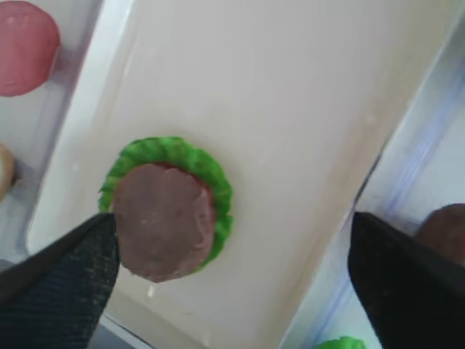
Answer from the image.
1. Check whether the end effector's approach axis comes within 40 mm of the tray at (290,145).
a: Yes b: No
b
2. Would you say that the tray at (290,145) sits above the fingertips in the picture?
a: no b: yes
b
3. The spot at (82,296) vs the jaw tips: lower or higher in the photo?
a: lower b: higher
a
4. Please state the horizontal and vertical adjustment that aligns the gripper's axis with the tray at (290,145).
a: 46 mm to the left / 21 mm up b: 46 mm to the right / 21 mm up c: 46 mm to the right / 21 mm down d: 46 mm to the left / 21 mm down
c
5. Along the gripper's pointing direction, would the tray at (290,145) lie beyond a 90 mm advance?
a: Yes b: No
a
